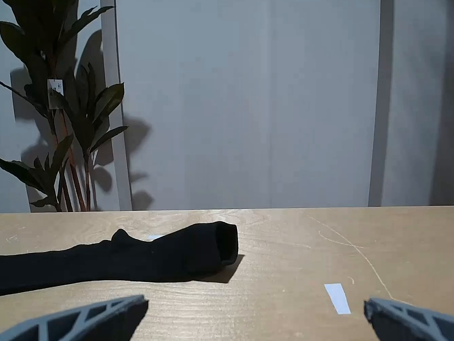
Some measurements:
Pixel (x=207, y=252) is 29 mm above the table.
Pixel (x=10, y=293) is 0 mm above the table.
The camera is 152 mm above the table.
